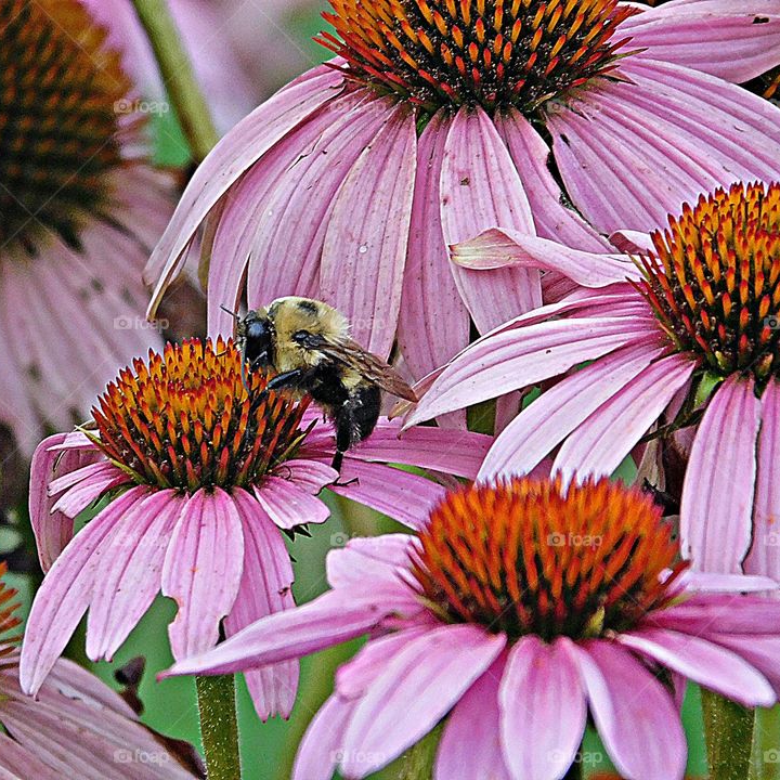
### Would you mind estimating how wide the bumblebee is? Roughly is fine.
about 1 centimeter

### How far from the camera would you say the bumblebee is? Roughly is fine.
about 21 centimeters

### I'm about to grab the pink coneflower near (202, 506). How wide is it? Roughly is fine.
about 5 centimeters

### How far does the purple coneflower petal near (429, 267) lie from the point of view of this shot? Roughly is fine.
about 21 centimeters

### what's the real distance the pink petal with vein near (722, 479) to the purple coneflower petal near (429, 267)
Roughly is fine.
about 5 centimeters

